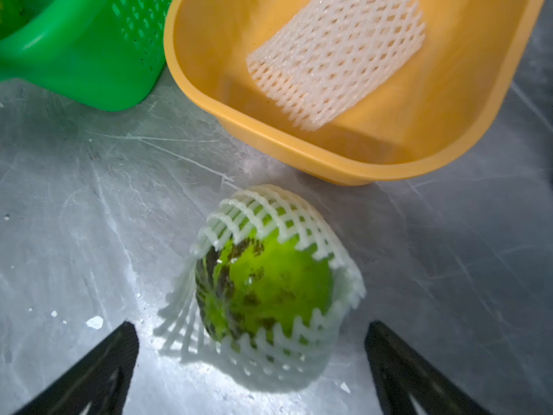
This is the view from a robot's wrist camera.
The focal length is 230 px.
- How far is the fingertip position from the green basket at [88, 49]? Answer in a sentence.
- Right now, the green basket at [88, 49] is 16.3 cm from the gripper tips.
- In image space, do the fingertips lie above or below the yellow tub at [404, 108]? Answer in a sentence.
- The fingertips appear below the yellow tub at [404, 108] in the 2D image.
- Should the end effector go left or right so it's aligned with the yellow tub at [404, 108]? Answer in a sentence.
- Relative to the end effector, the yellow tub falls on the right.
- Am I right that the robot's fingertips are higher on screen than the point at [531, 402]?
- Yes.
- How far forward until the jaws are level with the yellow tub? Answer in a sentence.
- Along the tool axis, the yellow tub sits beyond the tool tip by 11.0 cm.
